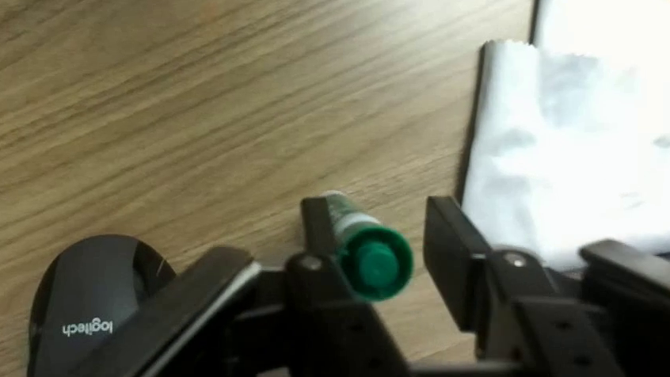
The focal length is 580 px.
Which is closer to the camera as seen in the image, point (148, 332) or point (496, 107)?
point (148, 332)

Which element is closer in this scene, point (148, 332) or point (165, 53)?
point (148, 332)

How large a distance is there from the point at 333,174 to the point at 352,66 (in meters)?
0.048

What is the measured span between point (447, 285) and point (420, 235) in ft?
0.442

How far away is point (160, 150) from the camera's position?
0.250m

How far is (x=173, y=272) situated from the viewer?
0.811 feet

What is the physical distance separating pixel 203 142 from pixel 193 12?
57 millimetres

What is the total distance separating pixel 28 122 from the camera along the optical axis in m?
0.244

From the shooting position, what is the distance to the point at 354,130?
256 millimetres

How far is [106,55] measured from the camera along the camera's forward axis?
24.6cm

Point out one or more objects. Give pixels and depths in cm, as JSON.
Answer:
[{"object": "cap", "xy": [374, 264], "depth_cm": 13.9}, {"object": "black mouse", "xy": [92, 321], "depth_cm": 21.9}, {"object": "white cloth", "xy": [599, 153], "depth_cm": 25.6}]

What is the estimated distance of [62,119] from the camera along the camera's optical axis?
0.246 metres

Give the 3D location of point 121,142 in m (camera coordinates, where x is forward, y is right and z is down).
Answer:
(0.248, -0.094, -0.020)

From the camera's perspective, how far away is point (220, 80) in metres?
0.250

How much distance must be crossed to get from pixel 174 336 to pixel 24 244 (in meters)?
0.187

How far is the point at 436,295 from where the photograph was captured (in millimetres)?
123

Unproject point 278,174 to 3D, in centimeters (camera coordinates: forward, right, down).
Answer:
(25.5, -2.5, -0.6)

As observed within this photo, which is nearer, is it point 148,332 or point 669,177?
point 148,332
